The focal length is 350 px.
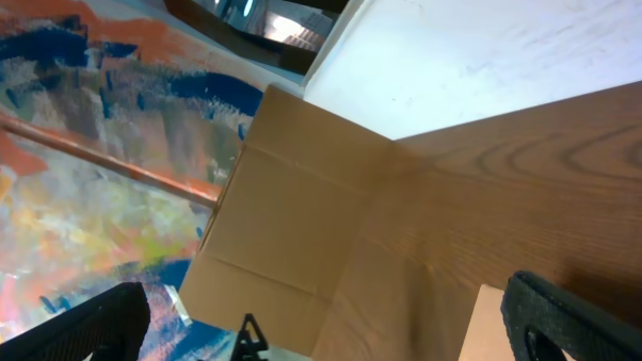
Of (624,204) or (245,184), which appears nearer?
(624,204)

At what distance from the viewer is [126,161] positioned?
3.540 ft

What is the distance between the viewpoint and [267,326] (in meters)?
1.170

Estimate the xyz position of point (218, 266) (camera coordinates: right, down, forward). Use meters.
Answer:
(-0.340, 0.285, 1.131)

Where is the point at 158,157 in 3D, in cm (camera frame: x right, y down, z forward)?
(-52.5, -7.6, 109.9)

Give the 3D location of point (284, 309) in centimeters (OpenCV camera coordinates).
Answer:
(-12.6, 44.2, 118.0)

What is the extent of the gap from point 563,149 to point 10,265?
144.0 centimetres

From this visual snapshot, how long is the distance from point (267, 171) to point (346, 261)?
41.7 centimetres

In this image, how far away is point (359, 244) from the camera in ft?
3.817

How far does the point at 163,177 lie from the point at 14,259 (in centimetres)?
50.3

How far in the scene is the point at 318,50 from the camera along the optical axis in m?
0.864

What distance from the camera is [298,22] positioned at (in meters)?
0.761

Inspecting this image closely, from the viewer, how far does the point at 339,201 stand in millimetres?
1212

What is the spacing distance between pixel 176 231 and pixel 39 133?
50.6cm

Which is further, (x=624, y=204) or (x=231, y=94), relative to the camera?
(x=231, y=94)

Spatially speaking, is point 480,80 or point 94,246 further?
point 94,246

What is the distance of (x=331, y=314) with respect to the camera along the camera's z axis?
117.1cm

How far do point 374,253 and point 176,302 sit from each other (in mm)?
665

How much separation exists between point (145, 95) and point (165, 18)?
0.811ft

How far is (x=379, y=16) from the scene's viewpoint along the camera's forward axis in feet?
1.802

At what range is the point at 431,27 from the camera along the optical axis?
52.3 cm

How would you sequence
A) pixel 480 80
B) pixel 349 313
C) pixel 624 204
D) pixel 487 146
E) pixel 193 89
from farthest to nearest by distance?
1. pixel 193 89
2. pixel 349 313
3. pixel 487 146
4. pixel 480 80
5. pixel 624 204

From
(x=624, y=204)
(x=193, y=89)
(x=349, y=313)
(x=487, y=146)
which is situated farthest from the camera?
(x=193, y=89)
